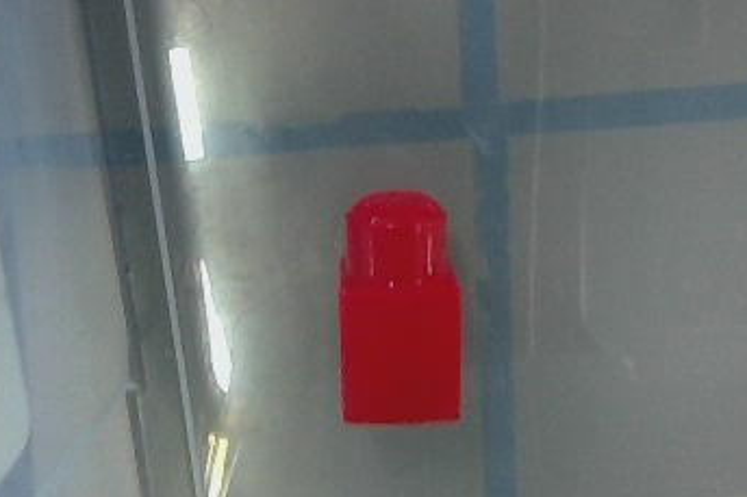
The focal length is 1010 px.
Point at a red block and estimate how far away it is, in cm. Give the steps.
Pixel: (400, 296)
Edges: (400, 192), (400, 422)
Span in pixels = 422 - 192 = 230 px
Actual span ≈ 5.9 cm
Distance = focal length * actual span / span in pixels = 1010 * 5.9 / 230 = 25.9 cm
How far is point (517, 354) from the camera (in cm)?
29.4
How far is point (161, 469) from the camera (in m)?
0.30
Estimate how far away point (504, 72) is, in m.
0.27
